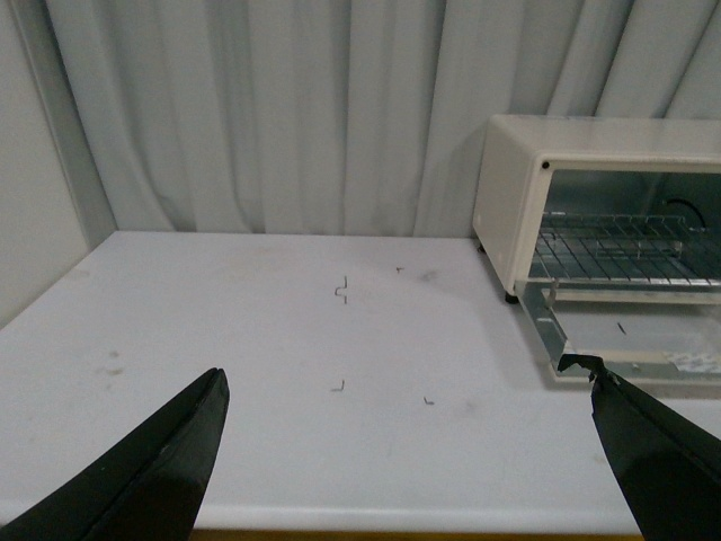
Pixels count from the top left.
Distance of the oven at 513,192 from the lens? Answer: Somewhere near 514 millimetres.
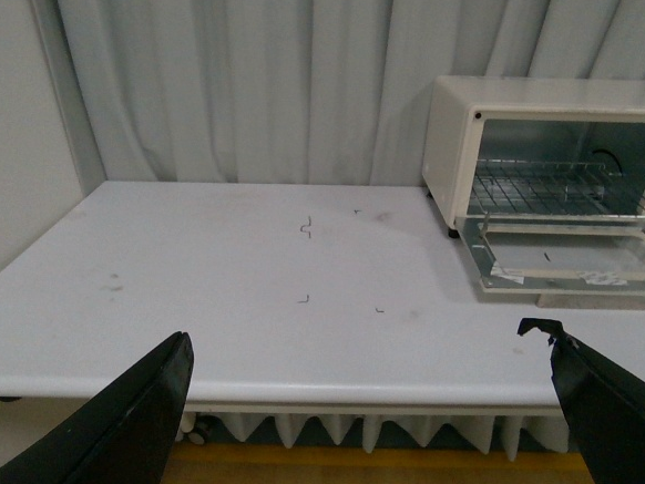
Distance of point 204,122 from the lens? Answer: Somewhere near 742 millimetres.
